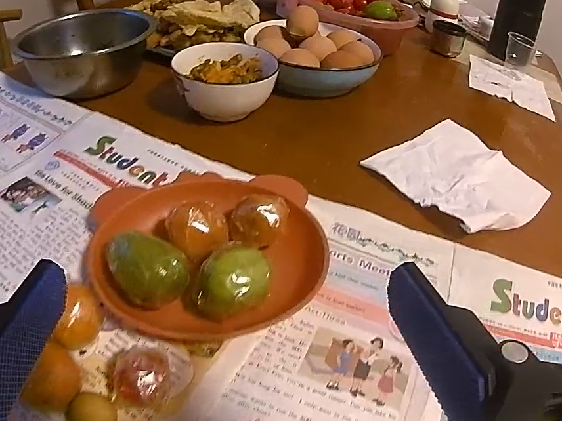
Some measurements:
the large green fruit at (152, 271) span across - 4.3cm
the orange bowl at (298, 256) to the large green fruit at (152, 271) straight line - 10.4cm
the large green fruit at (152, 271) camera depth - 21.9cm
